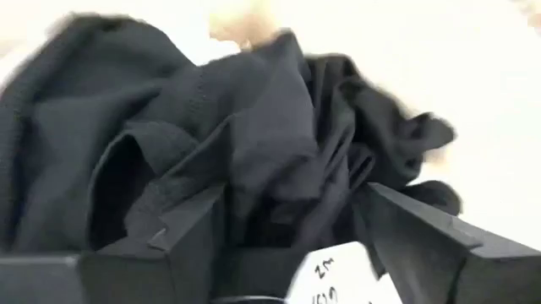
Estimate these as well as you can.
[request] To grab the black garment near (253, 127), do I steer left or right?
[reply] Left
